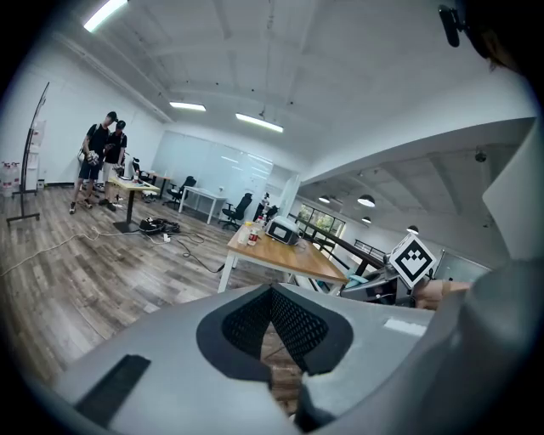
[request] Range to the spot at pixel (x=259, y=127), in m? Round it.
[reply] 3.8 m.
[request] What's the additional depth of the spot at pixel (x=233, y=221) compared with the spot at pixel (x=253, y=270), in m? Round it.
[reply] 2.0 m.
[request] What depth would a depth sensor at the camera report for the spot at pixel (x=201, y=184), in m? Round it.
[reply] 3.9 m.
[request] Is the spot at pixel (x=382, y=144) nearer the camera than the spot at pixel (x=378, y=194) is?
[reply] Yes.
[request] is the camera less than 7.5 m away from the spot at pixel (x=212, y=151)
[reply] Yes.
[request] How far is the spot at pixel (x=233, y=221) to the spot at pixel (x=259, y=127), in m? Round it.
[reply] 3.3 m.
